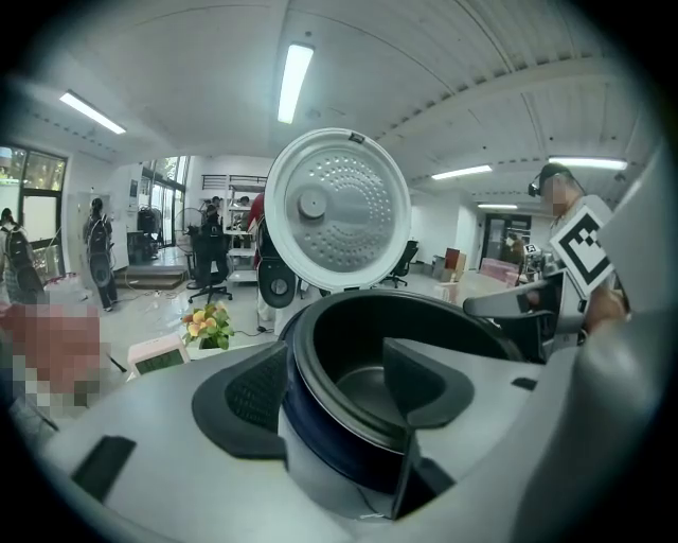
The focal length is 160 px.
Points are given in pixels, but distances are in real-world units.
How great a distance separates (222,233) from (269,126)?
1.88m

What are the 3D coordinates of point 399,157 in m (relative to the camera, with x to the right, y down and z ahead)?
(1.392, -2.379, 2.977)

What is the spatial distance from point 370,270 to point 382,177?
0.18 meters

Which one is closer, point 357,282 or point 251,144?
point 357,282

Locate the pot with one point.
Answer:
(424, 314)

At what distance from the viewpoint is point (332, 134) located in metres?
0.21

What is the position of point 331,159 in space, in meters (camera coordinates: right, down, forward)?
(-0.009, -0.169, 0.226)

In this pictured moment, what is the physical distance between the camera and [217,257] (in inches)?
74.87

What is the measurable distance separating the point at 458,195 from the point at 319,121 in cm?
453.1

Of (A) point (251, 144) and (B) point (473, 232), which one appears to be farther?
(B) point (473, 232)

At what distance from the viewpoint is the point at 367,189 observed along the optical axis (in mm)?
265

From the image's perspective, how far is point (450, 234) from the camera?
173.72 inches

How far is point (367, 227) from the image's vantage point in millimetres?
278

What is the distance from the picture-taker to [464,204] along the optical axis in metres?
4.13

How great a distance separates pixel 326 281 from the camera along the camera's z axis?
244 mm

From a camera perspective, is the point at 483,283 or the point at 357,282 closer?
the point at 357,282

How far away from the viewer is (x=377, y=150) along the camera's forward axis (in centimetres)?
24.5

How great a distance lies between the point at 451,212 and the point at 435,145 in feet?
9.12
